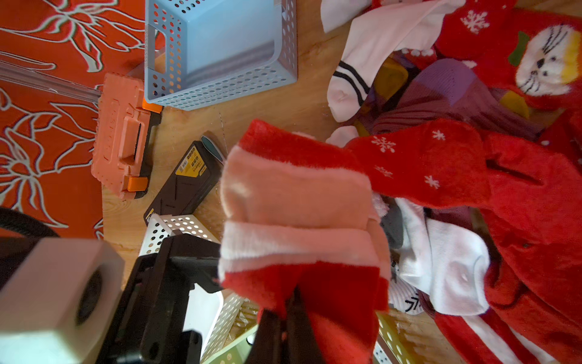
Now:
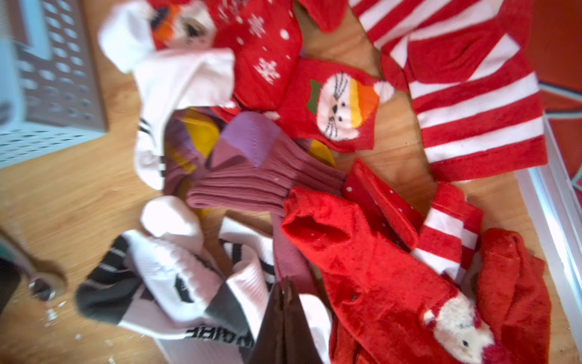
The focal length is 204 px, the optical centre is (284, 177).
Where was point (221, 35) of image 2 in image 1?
out of view
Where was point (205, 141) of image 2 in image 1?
[391, 85]
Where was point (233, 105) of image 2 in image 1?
[432, 52]
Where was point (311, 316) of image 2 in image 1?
[466, 248]
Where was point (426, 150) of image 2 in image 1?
out of view
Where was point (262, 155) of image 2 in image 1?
[456, 96]
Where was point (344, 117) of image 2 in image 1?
[551, 72]
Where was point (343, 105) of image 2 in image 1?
[553, 59]
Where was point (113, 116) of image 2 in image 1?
[303, 68]
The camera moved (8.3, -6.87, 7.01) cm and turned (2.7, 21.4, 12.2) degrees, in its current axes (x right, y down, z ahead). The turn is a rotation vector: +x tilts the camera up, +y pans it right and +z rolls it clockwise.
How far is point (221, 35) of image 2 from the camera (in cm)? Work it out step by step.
Same point in image 1: out of view, so can't triangulate
Depth ≈ 18.3 cm
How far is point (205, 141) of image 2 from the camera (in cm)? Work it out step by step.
Same point in image 1: (391, 85)
Lens distortion: small, but non-square pixels can throw off triangulation
Depth ≈ 19.7 cm
